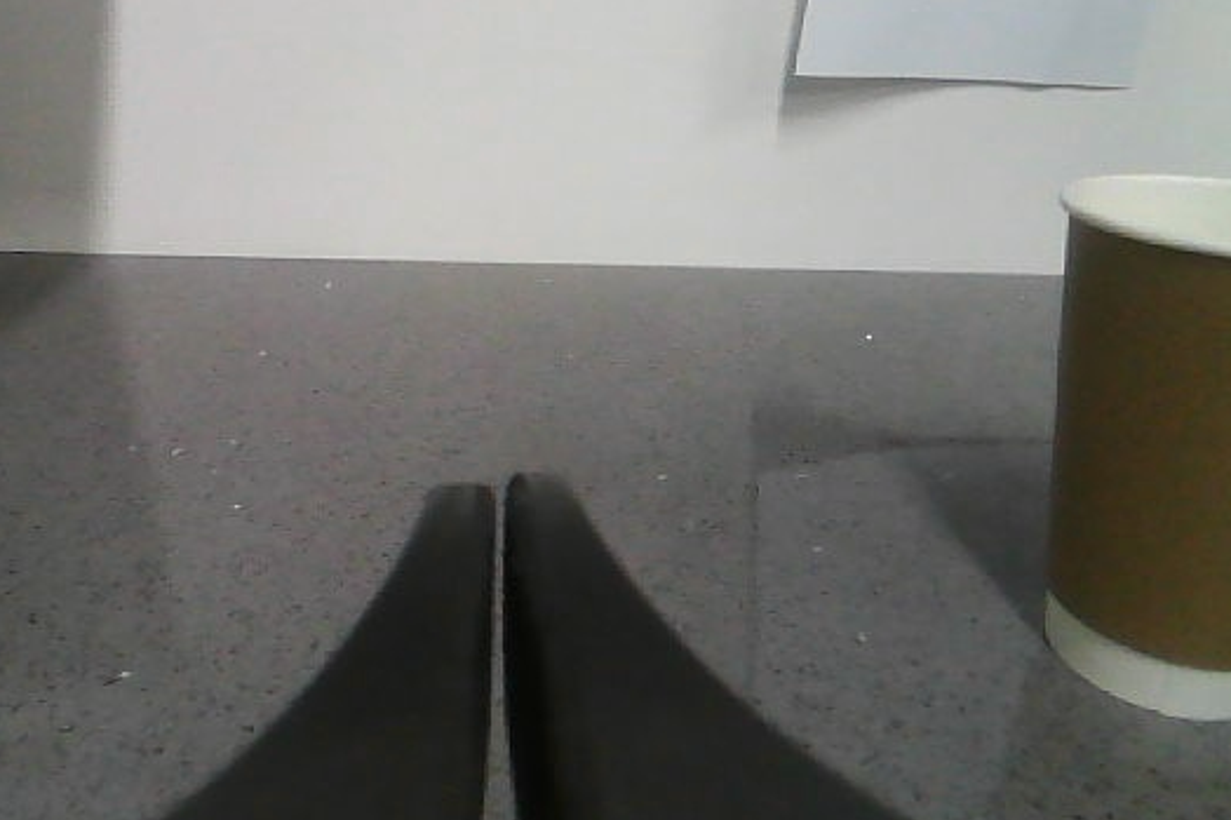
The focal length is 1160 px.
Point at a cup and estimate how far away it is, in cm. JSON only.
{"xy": [1161, 442], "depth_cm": 29.6}
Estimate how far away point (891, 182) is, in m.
0.69
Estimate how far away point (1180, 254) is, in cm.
28.1
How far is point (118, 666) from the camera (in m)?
0.32
